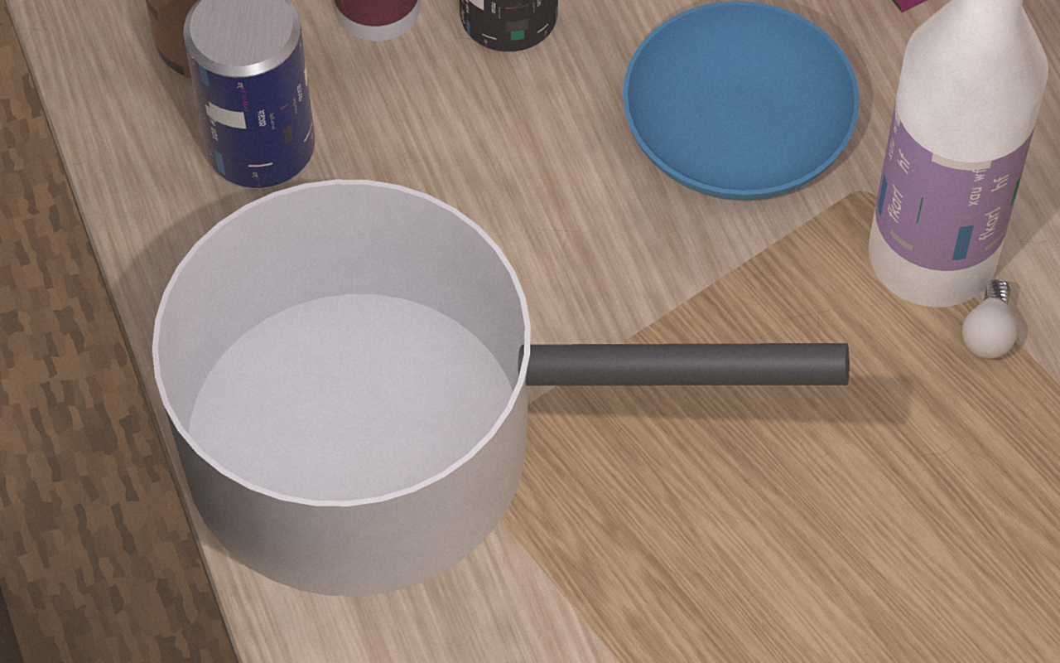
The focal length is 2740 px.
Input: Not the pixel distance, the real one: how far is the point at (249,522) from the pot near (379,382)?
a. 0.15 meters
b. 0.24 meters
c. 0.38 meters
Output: a
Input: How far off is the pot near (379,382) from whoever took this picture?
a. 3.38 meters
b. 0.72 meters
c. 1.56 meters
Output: c
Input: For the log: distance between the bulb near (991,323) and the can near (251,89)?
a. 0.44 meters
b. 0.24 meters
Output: a
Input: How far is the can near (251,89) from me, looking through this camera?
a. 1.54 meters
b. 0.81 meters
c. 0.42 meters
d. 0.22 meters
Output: a
